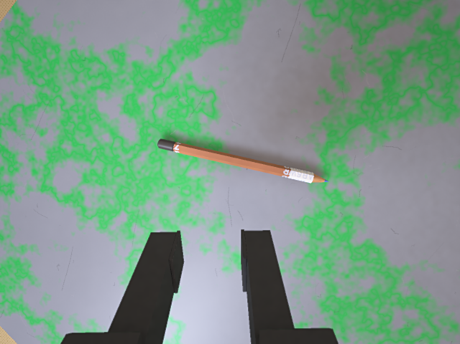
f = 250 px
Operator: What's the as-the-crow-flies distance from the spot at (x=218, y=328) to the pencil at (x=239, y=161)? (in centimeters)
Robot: Around 13.9 centimeters
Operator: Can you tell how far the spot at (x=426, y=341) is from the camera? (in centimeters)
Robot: Around 18.6 centimeters
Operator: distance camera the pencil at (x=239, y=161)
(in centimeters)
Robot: Around 18.3 centimeters
